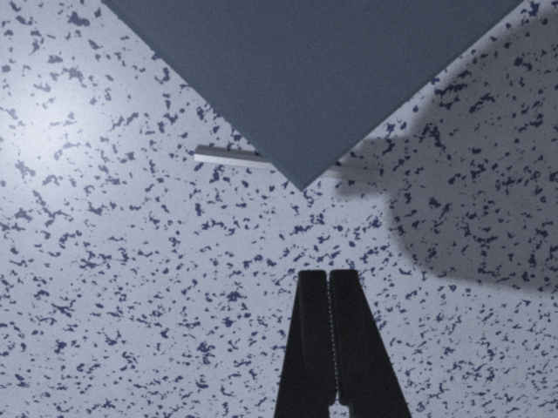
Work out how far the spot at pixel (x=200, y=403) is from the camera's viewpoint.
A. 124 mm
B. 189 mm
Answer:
B
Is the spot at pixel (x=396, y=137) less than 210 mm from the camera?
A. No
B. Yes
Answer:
B
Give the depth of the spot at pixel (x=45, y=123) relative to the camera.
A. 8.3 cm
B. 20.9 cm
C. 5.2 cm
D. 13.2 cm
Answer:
D
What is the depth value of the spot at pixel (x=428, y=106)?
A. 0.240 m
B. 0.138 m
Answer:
B
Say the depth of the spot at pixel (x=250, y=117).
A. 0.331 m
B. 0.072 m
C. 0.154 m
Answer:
B
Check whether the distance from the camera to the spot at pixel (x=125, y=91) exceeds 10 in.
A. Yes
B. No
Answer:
B
